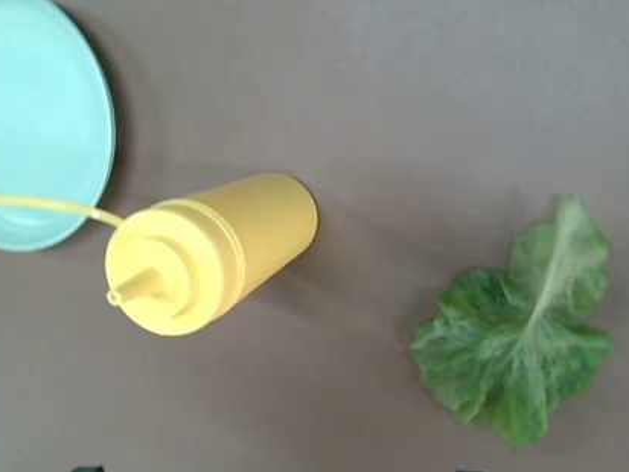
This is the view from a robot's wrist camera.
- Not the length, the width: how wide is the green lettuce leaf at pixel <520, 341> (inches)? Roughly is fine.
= 4
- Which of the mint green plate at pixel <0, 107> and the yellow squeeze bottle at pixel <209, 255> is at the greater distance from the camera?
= mint green plate
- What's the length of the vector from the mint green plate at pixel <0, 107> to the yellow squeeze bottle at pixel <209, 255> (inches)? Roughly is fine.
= 12
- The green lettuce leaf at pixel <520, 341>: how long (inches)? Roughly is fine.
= 6
